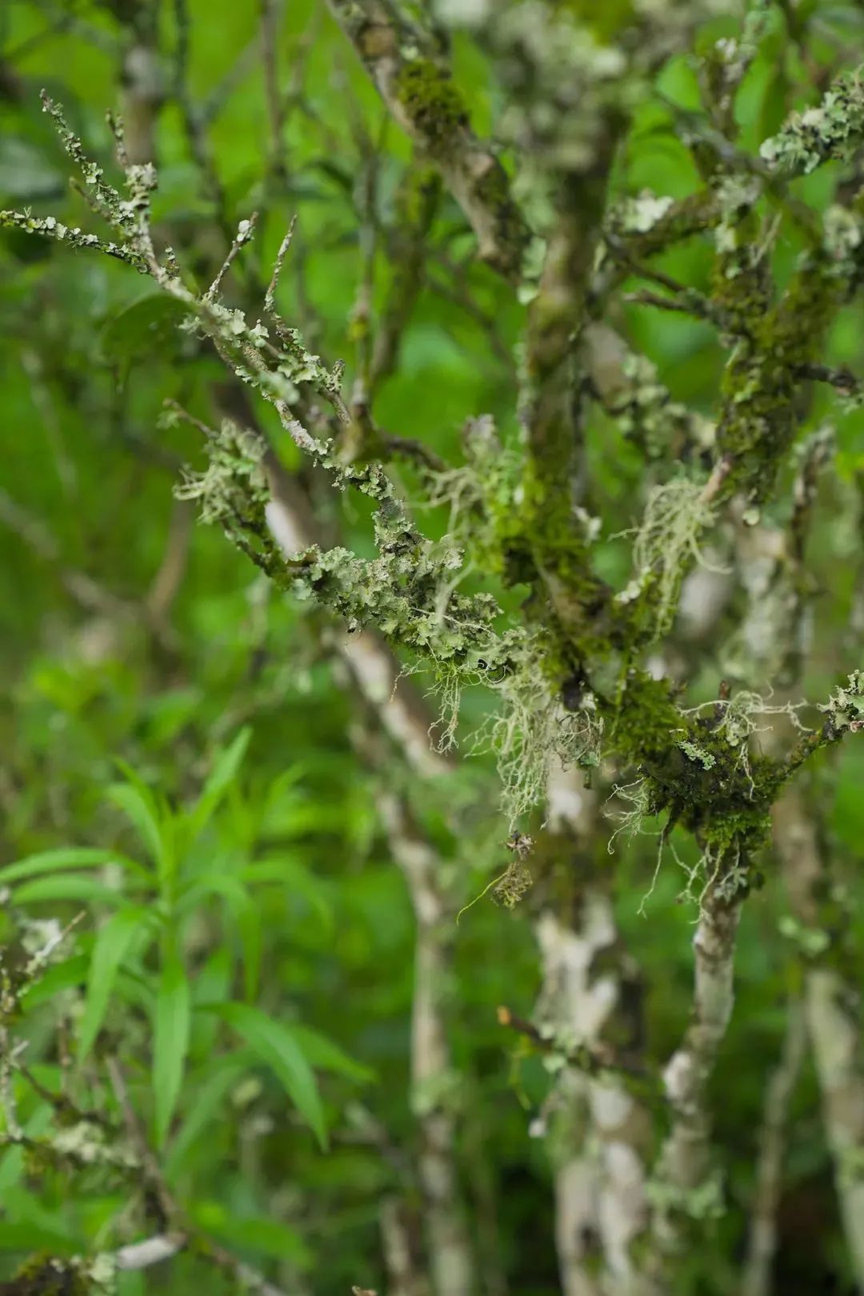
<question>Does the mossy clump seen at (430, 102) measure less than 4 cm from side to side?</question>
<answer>Yes</answer>
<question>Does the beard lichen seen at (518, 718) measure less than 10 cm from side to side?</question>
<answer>Yes</answer>
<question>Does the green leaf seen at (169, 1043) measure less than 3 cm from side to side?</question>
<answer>Yes</answer>
